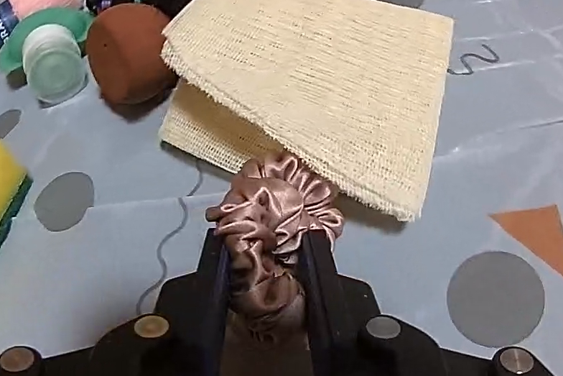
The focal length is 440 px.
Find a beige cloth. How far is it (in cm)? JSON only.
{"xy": [336, 76], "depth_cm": 15.3}
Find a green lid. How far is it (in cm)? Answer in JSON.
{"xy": [77, 21], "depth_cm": 25.9}
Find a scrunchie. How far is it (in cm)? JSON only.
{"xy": [276, 200], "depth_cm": 12.7}
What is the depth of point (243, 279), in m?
0.109
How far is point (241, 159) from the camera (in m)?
0.160
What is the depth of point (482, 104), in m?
0.164
